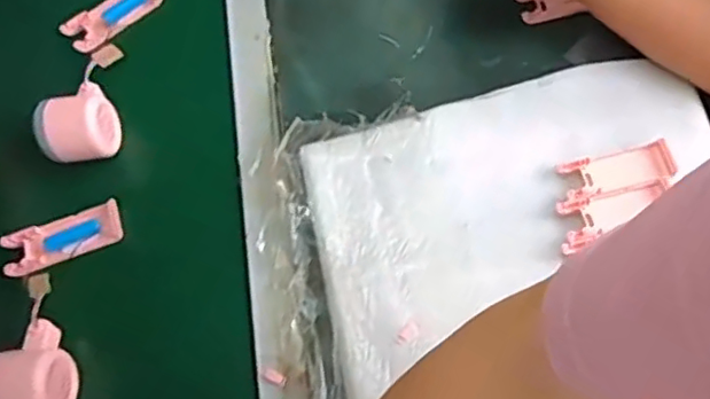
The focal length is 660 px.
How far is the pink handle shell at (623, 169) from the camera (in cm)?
60.6
